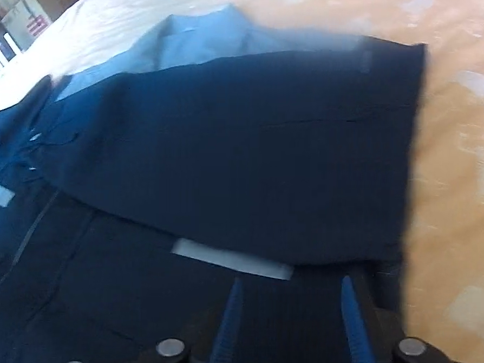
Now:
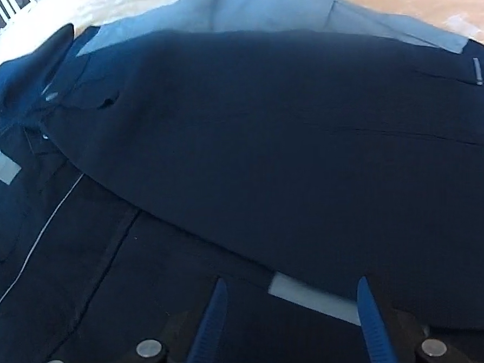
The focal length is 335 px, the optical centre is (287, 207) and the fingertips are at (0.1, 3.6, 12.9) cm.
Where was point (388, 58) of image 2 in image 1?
[283, 67]
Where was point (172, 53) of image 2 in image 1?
[124, 92]
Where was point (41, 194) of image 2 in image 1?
[28, 209]
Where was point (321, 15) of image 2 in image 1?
[237, 43]
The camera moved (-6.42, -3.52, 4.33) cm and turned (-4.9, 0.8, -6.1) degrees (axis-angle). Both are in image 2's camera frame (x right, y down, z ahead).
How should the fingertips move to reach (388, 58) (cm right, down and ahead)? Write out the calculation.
Same point in image 1: (283, 67)
Lens distortion: too large to triangulate
Estimated depth ≈ 21.1 cm
Right of the camera ≈ 7.0 cm
Down from the camera ≈ -10.4 cm
From the fingertips = (right, down, depth) - fingertips = (7.0, -10.4, 21.1) - (0.1, 3.6, 12.9) = (6.9, -14.0, 8.2) cm
Between the fingers? no
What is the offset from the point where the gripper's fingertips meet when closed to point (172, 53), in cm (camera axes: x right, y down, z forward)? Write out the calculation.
Same point in image 1: (124, 92)
Lens distortion: too large to triangulate
Estimated depth ≈ 23.4 cm
Right of the camera ≈ -9.1 cm
Down from the camera ≈ -12.1 cm
From the fingertips = (right, down, depth) - fingertips = (-9.1, -12.1, 23.4) - (0.1, 3.6, 12.9) = (-9.2, -15.7, 10.5) cm
Between the fingers? no
